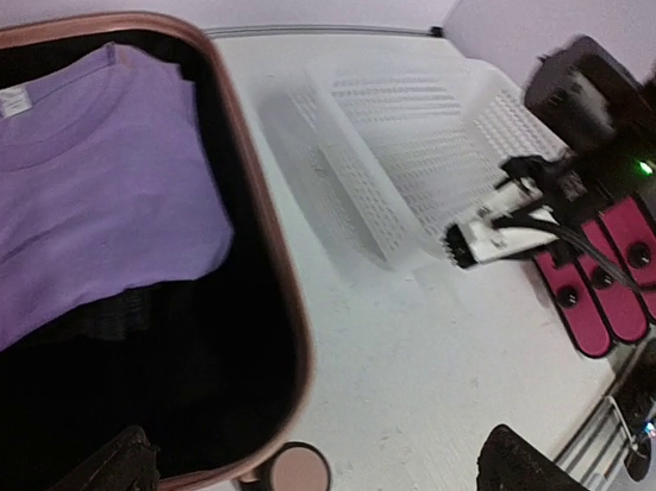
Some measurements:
Operator: the depth at the shirt @ (x=58, y=205), in centimeters? Digits only.
Robot: 25.1
Operator: Tell me which of the wheel @ (x=291, y=478) and the surface at (x=653, y=265) sits nearer to the lens.
Robot: wheel @ (x=291, y=478)
Operator: Which one is more distant from the lens: the surface at (x=4, y=293) or the surface at (x=257, y=99)?
Robot: surface at (x=257, y=99)
Operator: Between the surface at (x=311, y=208) and the wheel @ (x=291, y=478), how far is it, in centimeters? Digits only.
Robot: 27.0
Operator: Which object has the greater depth, the surface at (x=424, y=400) or the surface at (x=314, y=169)?
Robot: surface at (x=314, y=169)
Operator: Depth estimate for the surface at (x=137, y=285), please. Answer in centimeters. Digits only.
Robot: 24.8
Operator: Give me the range from the camera to the surface at (x=311, y=208). Answer in centimeters. Digits only.
Robot: 42.9
Operator: Can you estimate how far the shirt @ (x=58, y=205) is from the surface at (x=137, y=285), in centimeters? Digits only.
Robot: 9.0
